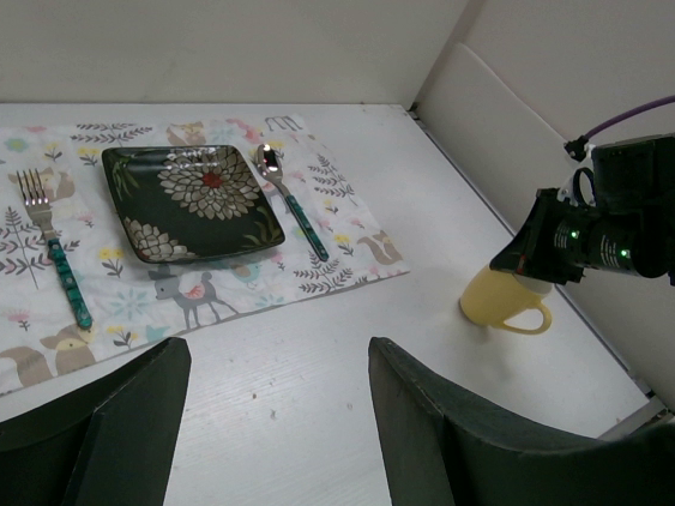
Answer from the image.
If the fork seen at (34, 194) were packed so it is in the same image column as the pale yellow cup seen at (495, 296), would that mean pushing it left?
A: yes
B: no
B: no
Seen from the camera, which direction should I sweep my arm to get from the pale yellow cup seen at (495, 296) over to the fork seen at (34, 194): right or left?
A: left
B: right
A: left
